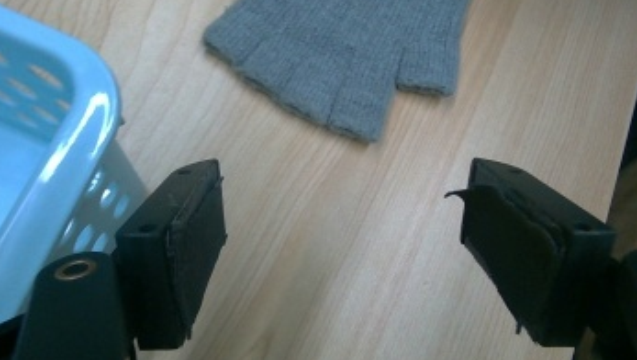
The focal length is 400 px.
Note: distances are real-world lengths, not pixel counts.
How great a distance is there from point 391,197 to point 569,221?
0.108m

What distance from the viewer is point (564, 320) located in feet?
0.243

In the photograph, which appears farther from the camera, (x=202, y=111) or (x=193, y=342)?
(x=202, y=111)

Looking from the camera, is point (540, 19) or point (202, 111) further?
point (540, 19)

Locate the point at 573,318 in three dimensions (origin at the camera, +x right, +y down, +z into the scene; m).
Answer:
(0.048, 0.026, 0.074)

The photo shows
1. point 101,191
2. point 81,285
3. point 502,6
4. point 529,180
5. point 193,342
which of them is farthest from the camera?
point 502,6

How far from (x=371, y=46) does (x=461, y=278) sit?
0.115 m

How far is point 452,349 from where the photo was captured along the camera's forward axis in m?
0.162

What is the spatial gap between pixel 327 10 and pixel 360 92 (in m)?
0.047

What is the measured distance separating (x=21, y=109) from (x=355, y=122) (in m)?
0.124

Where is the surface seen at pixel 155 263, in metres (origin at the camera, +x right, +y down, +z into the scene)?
(-0.029, 0.015, 0.071)

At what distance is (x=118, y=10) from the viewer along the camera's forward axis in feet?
0.608

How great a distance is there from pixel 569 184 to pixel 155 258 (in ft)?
0.659

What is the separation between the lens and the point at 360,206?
17.5 centimetres

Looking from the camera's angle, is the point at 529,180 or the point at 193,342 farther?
the point at 193,342

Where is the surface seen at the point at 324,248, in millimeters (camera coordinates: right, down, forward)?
(2, 29, 166)

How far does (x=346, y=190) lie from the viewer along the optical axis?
6.94 inches

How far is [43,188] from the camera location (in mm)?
78

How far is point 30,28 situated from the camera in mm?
87

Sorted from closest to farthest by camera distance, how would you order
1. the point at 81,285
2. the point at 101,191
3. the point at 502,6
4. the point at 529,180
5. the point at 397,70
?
the point at 81,285 → the point at 529,180 → the point at 101,191 → the point at 397,70 → the point at 502,6

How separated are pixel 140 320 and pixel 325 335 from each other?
0.096 m

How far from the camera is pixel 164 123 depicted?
0.562 feet

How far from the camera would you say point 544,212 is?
7.6 centimetres
